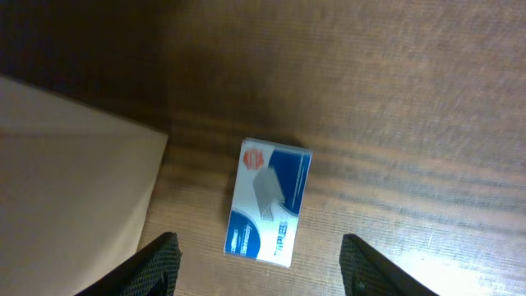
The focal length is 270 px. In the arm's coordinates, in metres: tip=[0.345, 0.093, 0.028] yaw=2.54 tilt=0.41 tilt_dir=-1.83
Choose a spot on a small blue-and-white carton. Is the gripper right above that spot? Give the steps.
Small blue-and-white carton: pixel (269, 201)
Spot straight below the gripper: (268, 223)
Error right in the picture: about 0.000 m
Error up in the picture: about 0.010 m
Picture right, in the arm's axes = (cos(yaw), sin(yaw)) = (cos(2.54), sin(2.54)) = (-0.824, 0.566)
Picture up, in the arm's axes = (-sin(yaw), cos(yaw)) = (-0.566, -0.824)
Move = error right * picture right + error up * picture up = 0.000 * (-0.824, 0.566) + 0.010 * (-0.566, -0.824) = (-0.006, -0.008) m
Target = tip + move = (0.345, 0.093) + (-0.006, -0.008) = (0.339, 0.085) m
Length of the move = sqrt((-0.006)^2 + (-0.008)^2) = 0.010 m
Lined up (within 0.02 m)? 0.010 < 0.02, so yes
